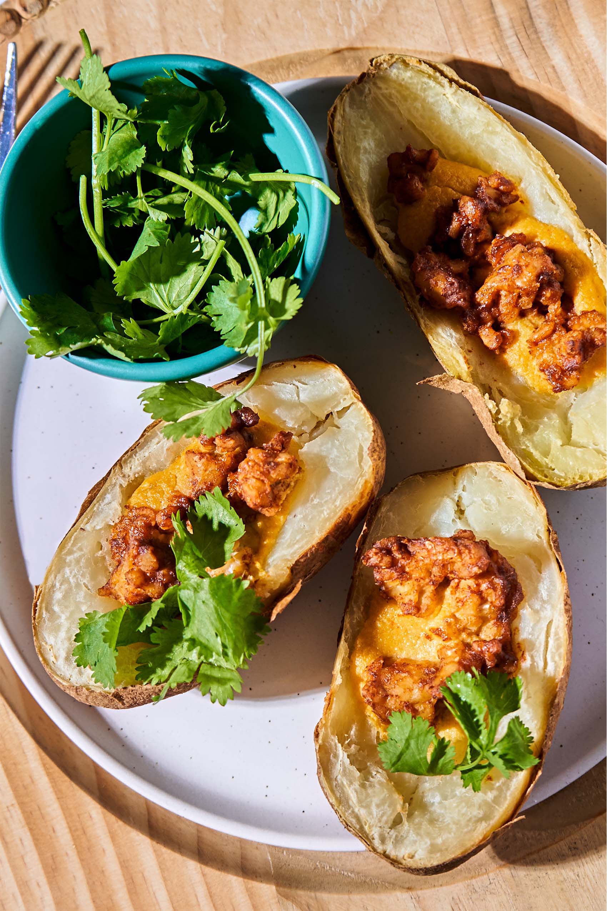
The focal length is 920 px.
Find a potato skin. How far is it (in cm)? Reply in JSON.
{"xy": [551, 721], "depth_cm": 25.8}
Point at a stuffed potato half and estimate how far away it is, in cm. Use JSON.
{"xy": [537, 648], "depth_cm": 26.1}
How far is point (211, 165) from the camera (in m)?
0.263
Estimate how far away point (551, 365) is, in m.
0.264
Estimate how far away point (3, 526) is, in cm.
30.0
